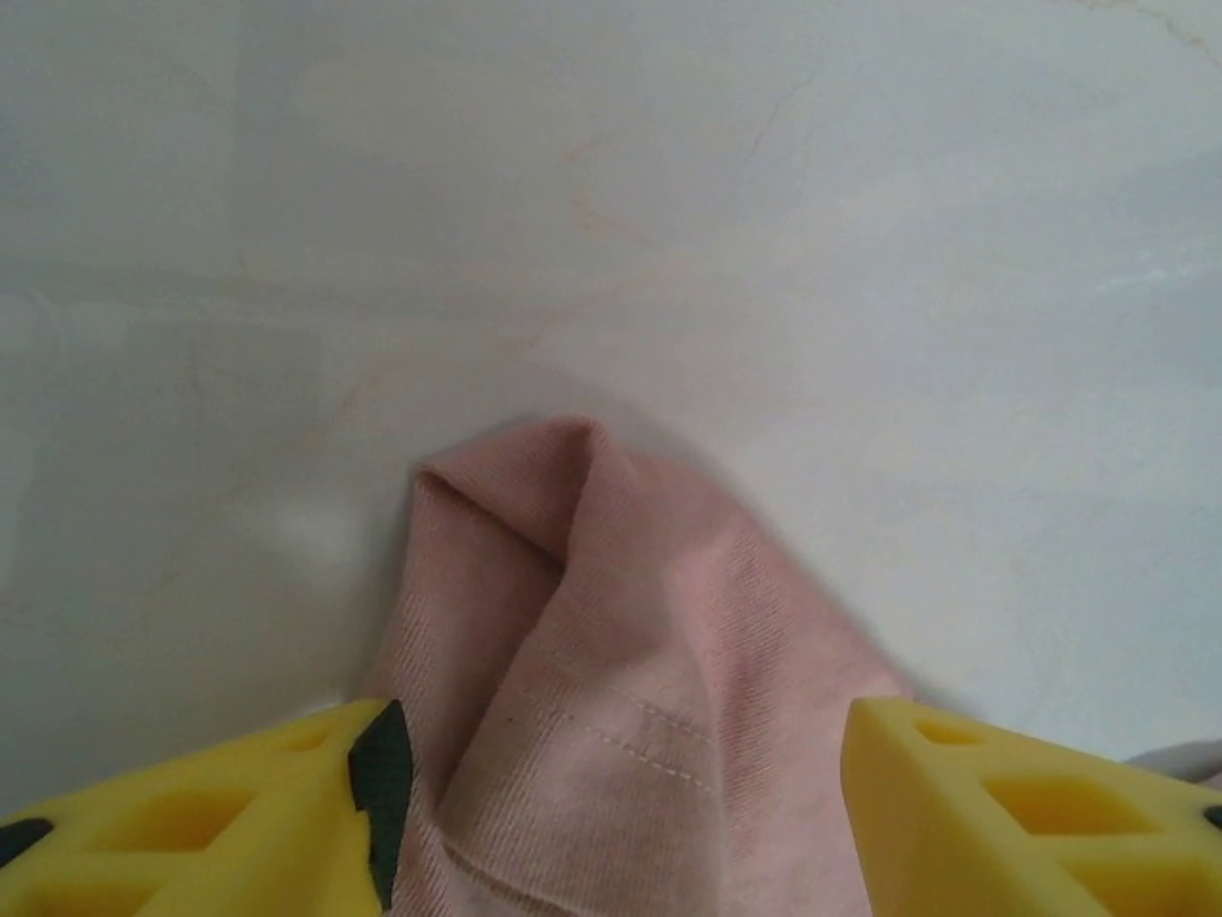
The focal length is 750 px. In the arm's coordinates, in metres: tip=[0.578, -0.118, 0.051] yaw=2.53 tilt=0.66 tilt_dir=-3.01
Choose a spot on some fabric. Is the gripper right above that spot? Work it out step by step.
Fabric: at (625, 682)
Spot straight below the gripper: (579, 706)
Offset right in the image ≈ 0.007 m
Offset up in the image ≈ 0.002 m
Image right, in the arm's axes = (cos(yaw), sin(yaw)) = (cos(2.53), sin(2.53)) = (-0.819, 0.574)
Image up, in the arm's axes = (-sin(yaw), cos(yaw)) = (-0.574, -0.819)
Move = offset right · image right + offset up · image up = 0.007 · (-0.819, 0.574) + 0.002 · (-0.574, -0.819) = (-0.007, 0.002) m
Target = tip + move = (0.578, -0.118) + (-0.007, 0.002) = (0.571, -0.116) m
Length of the move = √((-0.007)² + 0.002²) = 0.007 m
Lined up (within 0.02 m)? 0.007 < 0.02, so yes
